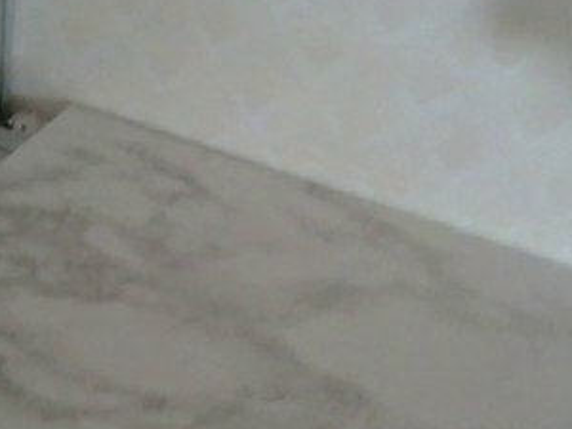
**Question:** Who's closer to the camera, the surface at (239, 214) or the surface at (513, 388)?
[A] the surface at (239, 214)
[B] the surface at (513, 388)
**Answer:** [B]

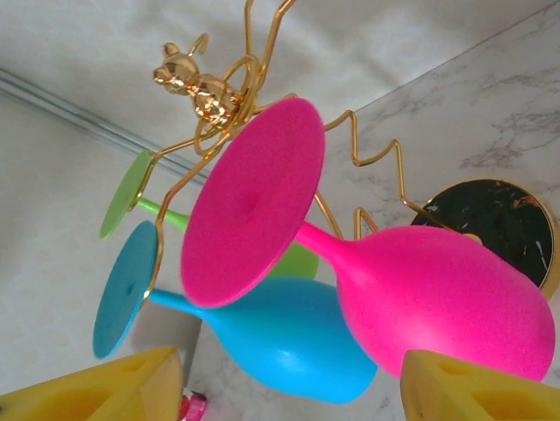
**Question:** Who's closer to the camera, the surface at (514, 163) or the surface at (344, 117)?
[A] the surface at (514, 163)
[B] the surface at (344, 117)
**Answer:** [A]

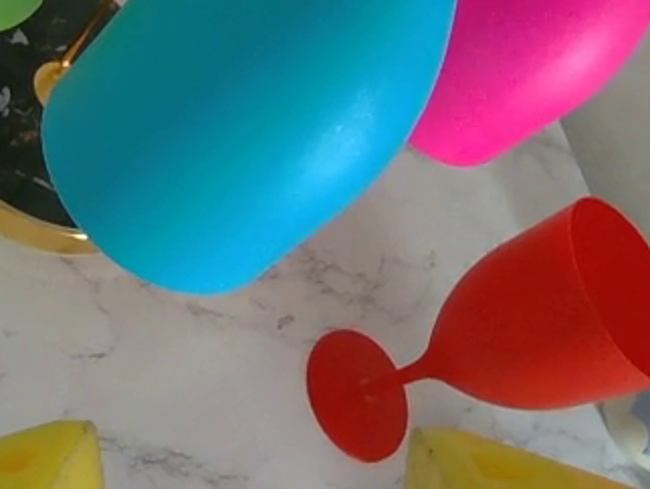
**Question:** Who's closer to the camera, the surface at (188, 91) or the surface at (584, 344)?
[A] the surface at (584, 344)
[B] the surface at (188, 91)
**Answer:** [B]

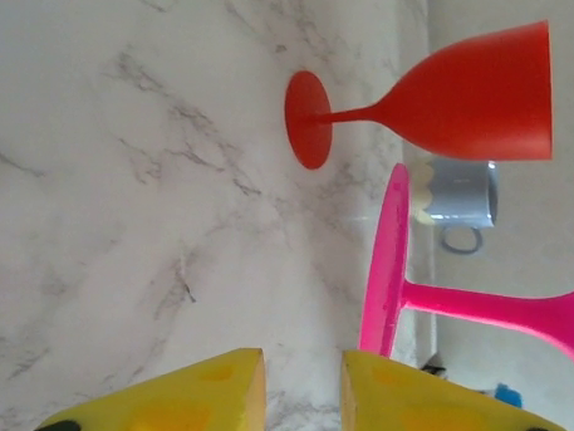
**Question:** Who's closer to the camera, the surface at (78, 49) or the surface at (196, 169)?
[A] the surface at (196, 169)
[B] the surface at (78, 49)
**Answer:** [B]

